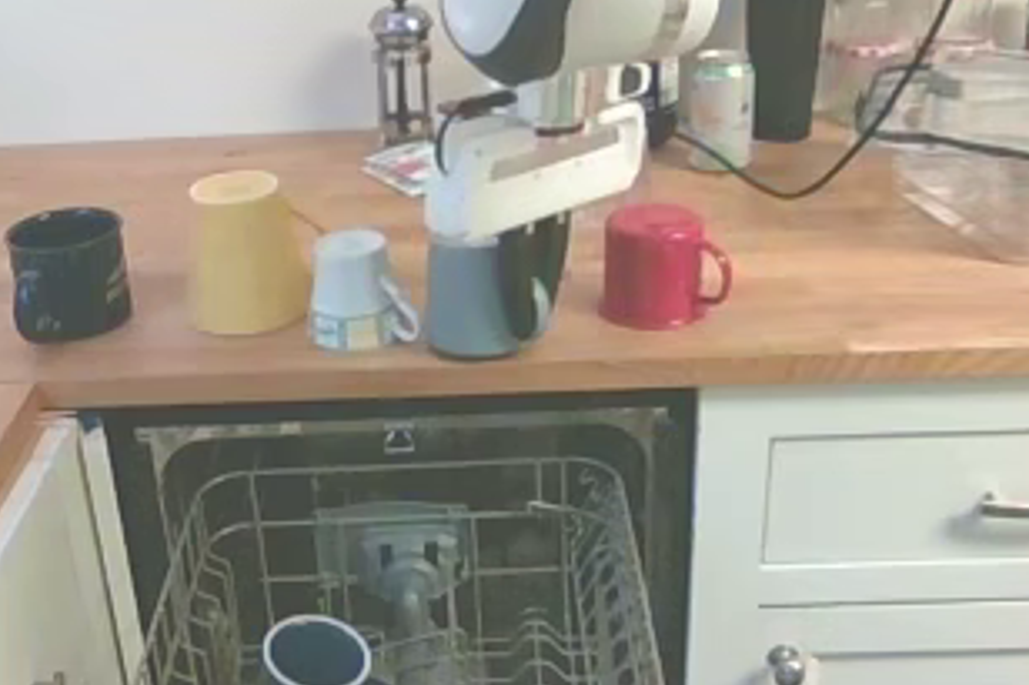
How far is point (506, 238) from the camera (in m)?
0.976
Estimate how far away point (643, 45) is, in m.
0.807
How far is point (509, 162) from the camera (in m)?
0.919
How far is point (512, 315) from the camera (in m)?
1.008
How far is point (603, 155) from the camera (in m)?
0.983
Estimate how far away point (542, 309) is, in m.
1.003
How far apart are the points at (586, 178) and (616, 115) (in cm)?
5.1
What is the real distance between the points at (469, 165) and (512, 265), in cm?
12.1
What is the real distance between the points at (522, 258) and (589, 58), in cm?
21.2
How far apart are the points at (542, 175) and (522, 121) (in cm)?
4.7
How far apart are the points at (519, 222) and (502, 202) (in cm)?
3.8
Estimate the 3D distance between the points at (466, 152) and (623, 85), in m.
0.142
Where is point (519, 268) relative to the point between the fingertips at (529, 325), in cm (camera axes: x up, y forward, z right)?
4.3, -3.6, -1.2
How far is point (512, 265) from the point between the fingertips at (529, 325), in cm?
5.8
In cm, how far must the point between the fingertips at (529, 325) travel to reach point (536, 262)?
6.0
